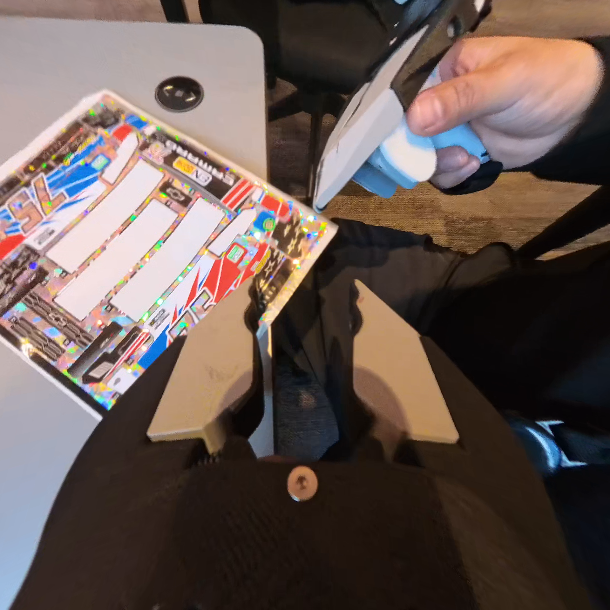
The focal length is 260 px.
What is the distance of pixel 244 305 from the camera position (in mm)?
108

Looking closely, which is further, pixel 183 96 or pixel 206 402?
pixel 183 96

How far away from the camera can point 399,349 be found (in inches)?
3.39

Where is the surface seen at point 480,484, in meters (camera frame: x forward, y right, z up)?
(0.053, 0.036, -0.037)

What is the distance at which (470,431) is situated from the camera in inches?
2.46

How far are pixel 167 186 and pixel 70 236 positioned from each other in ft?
0.216

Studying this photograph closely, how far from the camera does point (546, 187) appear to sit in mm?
1043

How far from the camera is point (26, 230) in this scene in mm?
157

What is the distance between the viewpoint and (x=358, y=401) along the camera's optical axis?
0.070m

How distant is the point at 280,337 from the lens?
0.309 m

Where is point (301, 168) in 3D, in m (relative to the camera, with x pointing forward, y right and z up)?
(0.968, -0.011, 0.517)

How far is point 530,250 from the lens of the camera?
0.477 m

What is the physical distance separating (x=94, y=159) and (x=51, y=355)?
0.129 meters

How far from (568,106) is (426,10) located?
9.7cm

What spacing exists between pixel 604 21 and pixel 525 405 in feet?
7.810

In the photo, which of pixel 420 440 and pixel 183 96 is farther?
pixel 183 96

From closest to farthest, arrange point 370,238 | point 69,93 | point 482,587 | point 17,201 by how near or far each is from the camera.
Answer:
1. point 482,587
2. point 17,201
3. point 69,93
4. point 370,238
